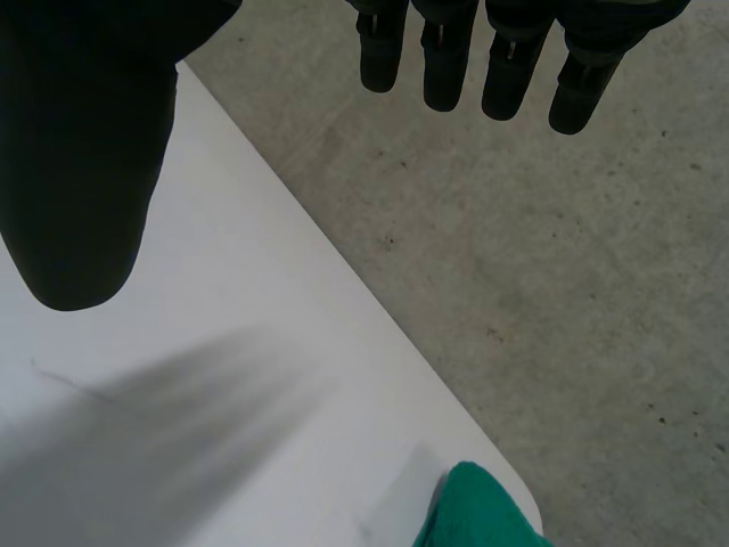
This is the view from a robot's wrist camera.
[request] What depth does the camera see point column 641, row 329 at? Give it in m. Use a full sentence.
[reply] The estimated depth of point column 641, row 329 from the camera is 0.602 m.
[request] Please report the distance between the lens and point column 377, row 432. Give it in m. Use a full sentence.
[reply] Point column 377, row 432 appears at a camera distance of 0.429 m.
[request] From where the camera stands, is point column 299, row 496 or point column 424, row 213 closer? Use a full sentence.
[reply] Between point column 299, row 496 and point column 424, row 213, the one more in the foreground is point column 299, row 496.
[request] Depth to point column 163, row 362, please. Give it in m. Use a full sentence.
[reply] From where the picture was taken, point column 163, row 362 is about 0.283 m away.
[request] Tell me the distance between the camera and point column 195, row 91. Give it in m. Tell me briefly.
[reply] Point column 195, row 91 sits 0.700 m from the camera.
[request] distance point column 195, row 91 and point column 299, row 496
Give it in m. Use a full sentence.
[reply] The direct distance between point column 195, row 91 and point column 299, row 496 works out to 0.629 m.
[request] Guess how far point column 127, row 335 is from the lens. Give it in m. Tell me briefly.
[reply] The depth of point column 127, row 335 is 0.276 m.
